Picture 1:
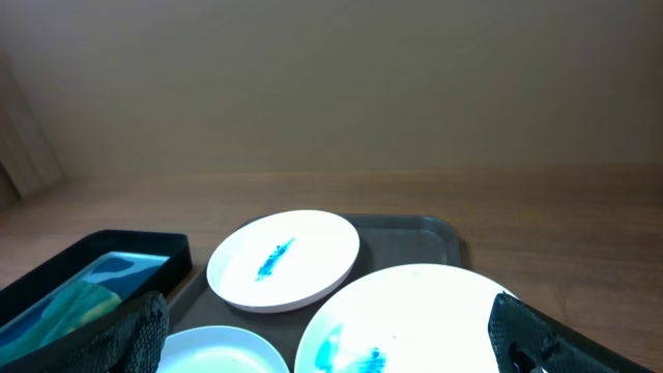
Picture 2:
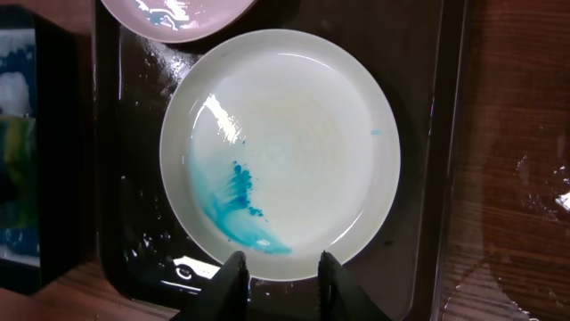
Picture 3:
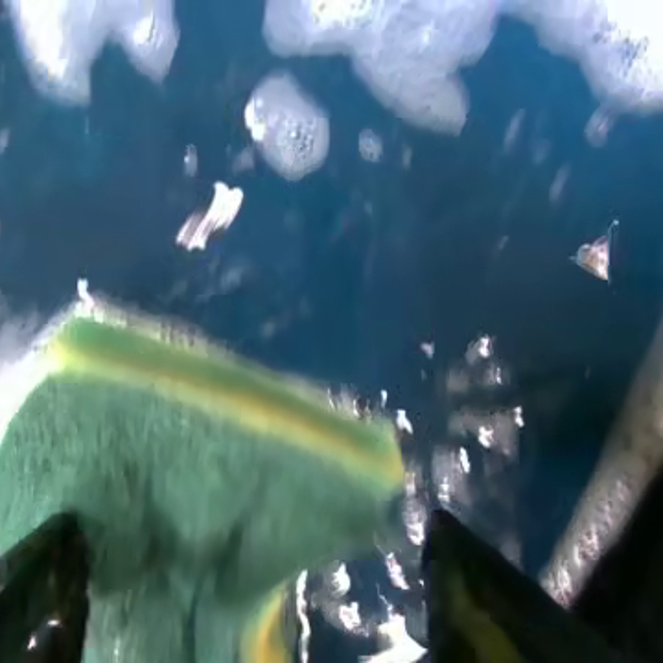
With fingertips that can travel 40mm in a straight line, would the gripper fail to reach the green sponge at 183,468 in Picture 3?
No.

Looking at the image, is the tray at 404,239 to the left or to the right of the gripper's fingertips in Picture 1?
Right.

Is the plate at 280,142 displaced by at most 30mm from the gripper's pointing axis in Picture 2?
Yes.

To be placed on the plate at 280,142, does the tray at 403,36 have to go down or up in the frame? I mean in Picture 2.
Down.

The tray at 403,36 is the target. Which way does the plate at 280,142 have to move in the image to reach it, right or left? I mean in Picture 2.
Right.

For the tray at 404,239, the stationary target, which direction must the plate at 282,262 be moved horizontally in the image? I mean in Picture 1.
Right.

